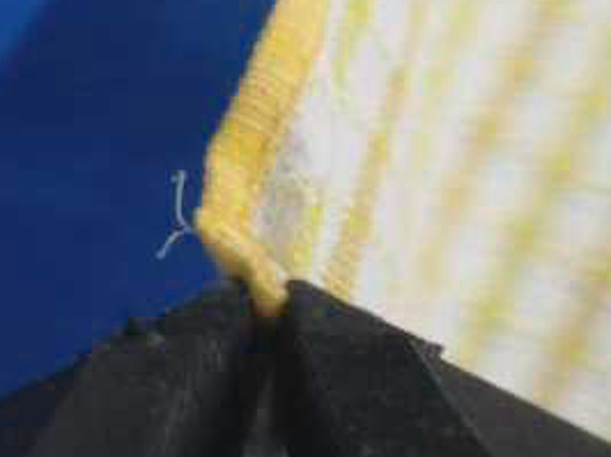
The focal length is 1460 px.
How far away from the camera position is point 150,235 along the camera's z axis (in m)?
0.219

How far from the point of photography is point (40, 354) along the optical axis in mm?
211

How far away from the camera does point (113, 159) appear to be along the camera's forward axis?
224 millimetres

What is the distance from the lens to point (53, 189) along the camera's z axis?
0.725 feet

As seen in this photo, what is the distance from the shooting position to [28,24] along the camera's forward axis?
232 millimetres
